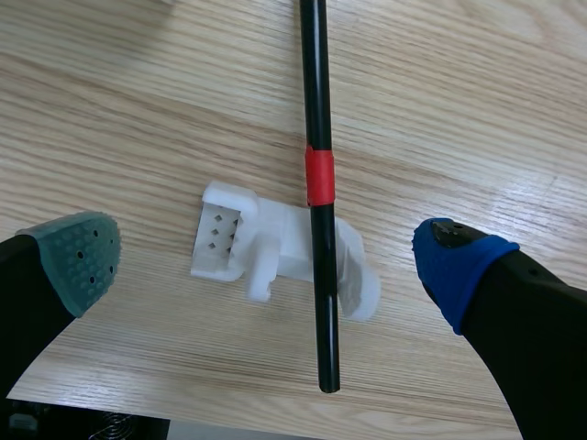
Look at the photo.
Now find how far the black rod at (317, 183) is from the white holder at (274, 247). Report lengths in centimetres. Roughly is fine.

~4 cm

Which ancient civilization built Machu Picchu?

Machu Picchu was built by the Inca civilization.

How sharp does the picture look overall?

Slightly soft and a bit grainy

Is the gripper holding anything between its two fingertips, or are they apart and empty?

The two fingertips are apart with nothing gripped between them.

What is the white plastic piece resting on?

A light wood-grain surface

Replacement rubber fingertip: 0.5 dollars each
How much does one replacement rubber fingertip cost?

One replacement rubber fingertip costs 0.5 dollars.

